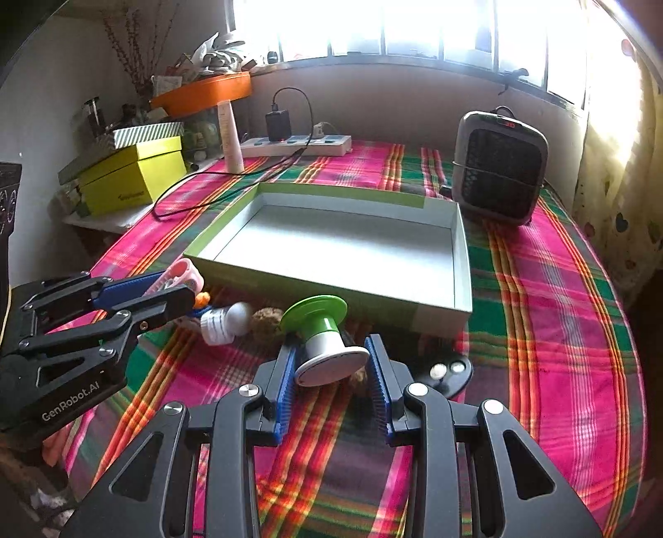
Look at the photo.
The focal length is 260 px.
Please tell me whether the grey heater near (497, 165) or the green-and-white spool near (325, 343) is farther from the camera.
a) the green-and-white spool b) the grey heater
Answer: b
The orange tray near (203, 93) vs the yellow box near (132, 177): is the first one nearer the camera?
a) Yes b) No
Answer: b
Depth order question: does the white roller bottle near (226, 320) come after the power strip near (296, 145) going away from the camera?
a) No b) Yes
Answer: a
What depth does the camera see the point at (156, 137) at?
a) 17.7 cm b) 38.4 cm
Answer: b
